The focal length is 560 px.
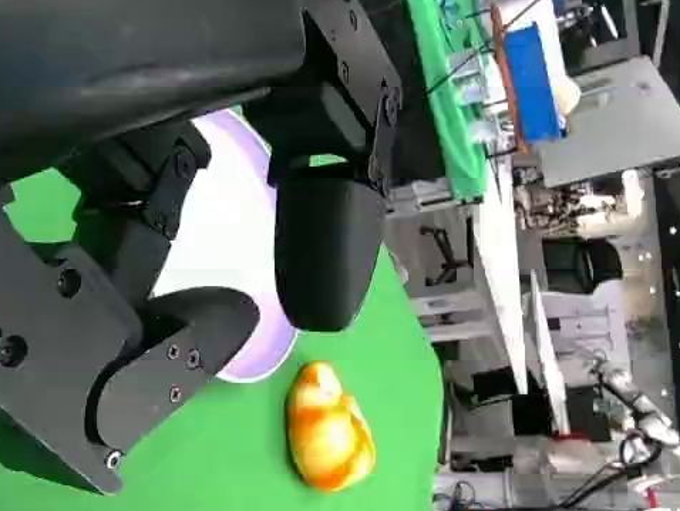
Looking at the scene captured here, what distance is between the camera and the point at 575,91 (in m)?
1.264

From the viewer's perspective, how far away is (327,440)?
0.444m

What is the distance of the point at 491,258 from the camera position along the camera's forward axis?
4.645 feet

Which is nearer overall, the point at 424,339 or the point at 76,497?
the point at 76,497

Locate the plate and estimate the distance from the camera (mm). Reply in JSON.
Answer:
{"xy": [232, 238], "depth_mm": 418}

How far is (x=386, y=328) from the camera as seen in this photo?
0.703 m

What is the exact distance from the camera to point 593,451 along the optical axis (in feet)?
6.437

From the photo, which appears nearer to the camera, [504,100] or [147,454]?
[147,454]

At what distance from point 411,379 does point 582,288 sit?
3122mm

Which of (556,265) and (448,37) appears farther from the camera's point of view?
(556,265)

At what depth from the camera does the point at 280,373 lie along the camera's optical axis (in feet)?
1.516

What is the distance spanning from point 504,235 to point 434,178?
0.639 m

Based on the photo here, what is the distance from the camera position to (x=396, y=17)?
3.014 ft

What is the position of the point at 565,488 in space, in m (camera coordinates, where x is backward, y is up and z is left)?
(-1.942, -0.784, -0.754)

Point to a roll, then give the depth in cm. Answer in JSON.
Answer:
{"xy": [332, 429], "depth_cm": 44.9}

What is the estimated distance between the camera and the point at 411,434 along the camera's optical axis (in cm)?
72.0

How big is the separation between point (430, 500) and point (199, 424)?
475 millimetres

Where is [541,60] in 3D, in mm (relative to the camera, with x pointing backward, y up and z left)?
(-1143, 402, -412)

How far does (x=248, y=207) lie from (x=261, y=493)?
0.698 feet
